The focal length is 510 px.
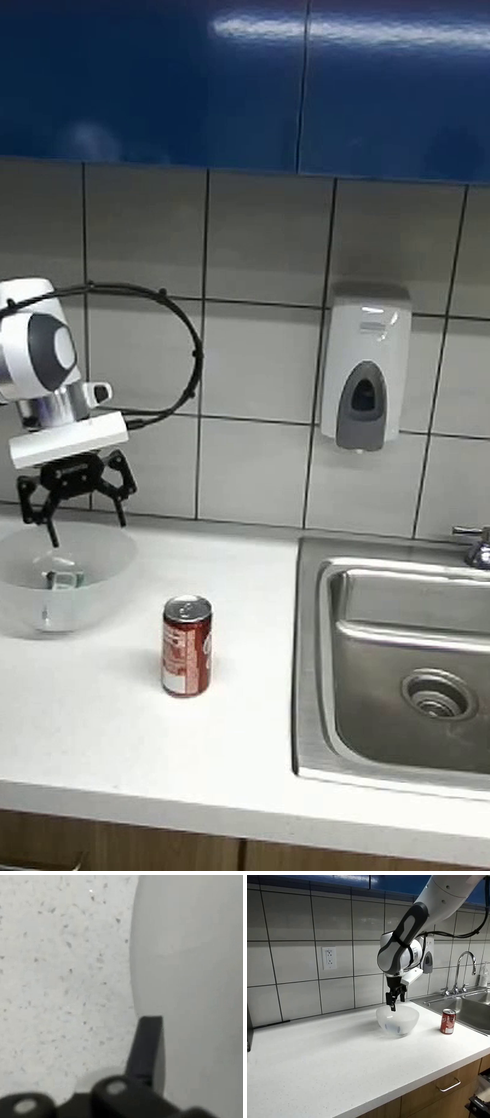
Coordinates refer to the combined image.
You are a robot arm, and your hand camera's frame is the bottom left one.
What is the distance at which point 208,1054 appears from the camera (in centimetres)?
24.0

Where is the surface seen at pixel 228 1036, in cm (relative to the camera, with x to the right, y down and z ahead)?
(5.1, 1.9, 24.3)

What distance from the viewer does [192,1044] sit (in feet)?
0.766

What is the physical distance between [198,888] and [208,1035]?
0.238 feet

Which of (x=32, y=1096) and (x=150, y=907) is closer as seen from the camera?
(x=32, y=1096)

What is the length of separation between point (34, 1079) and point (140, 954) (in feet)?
0.517

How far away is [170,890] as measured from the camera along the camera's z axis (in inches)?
7.48

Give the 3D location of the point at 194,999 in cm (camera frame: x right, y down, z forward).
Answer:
(3.2, 0.1, 22.4)

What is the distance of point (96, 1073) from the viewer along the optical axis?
309 mm

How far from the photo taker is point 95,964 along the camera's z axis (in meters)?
0.288

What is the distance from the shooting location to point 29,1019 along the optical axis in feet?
1.033

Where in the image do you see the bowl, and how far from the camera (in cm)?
(208, 904), 20.7 cm

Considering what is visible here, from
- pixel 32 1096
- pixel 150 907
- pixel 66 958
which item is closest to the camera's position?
pixel 32 1096

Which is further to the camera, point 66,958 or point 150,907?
point 66,958

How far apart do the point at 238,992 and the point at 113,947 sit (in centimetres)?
7.5

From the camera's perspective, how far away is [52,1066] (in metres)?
0.320

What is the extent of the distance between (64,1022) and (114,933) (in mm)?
63

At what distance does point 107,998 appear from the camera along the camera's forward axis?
292 mm
